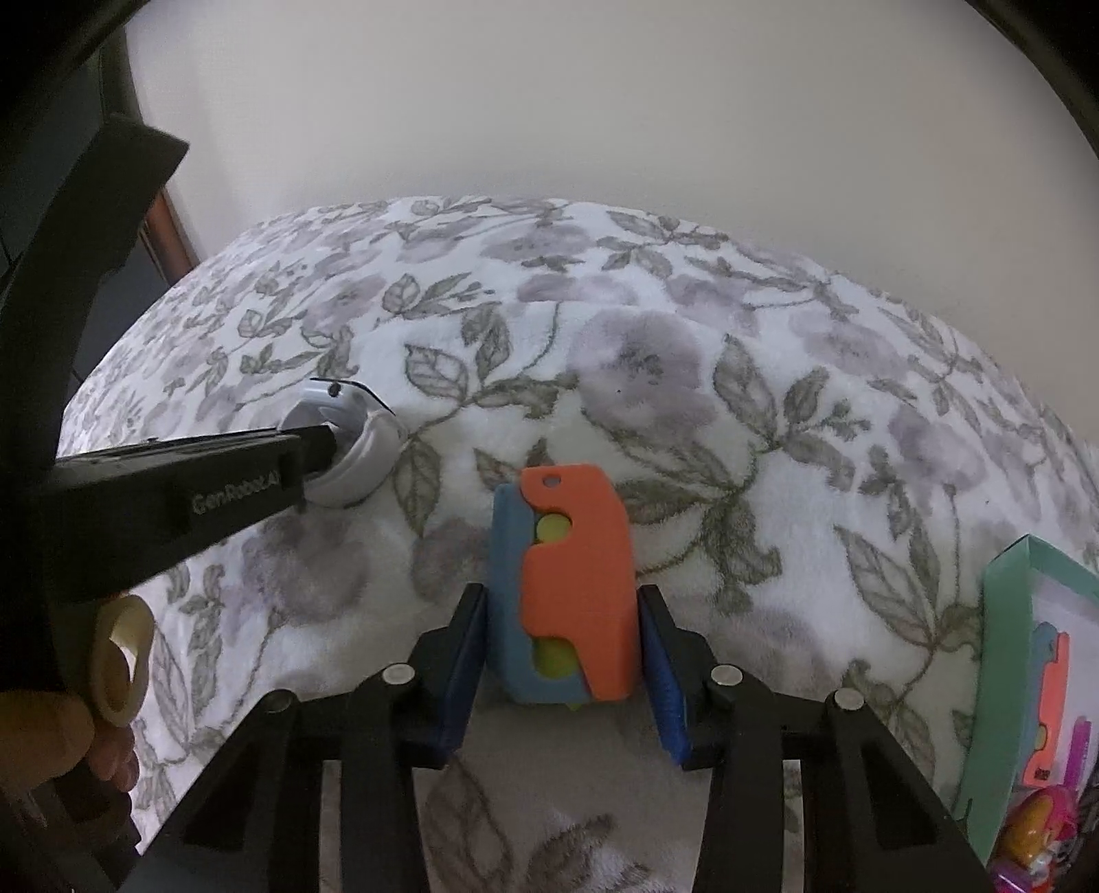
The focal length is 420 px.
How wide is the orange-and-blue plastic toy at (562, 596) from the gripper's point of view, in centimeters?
about 4.0 cm
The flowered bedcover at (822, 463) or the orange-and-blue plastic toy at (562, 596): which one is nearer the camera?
the orange-and-blue plastic toy
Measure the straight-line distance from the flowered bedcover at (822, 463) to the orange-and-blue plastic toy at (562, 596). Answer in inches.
about 4.7 in
